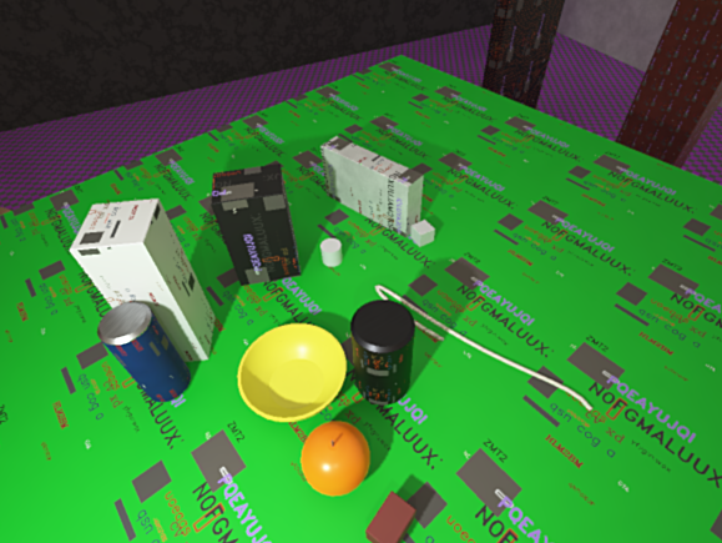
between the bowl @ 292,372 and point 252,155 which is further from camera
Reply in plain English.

Point 252,155 is more distant.

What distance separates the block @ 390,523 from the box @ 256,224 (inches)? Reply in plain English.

I'd say 14.7 inches.

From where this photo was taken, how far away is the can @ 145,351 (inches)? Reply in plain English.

Maybe 17.7 inches.

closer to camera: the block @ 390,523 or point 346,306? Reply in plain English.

Should be the block @ 390,523.

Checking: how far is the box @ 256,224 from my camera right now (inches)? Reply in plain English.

Its depth is about 22.2 inches.

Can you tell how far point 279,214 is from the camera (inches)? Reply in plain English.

About 22.1 inches from the camera.

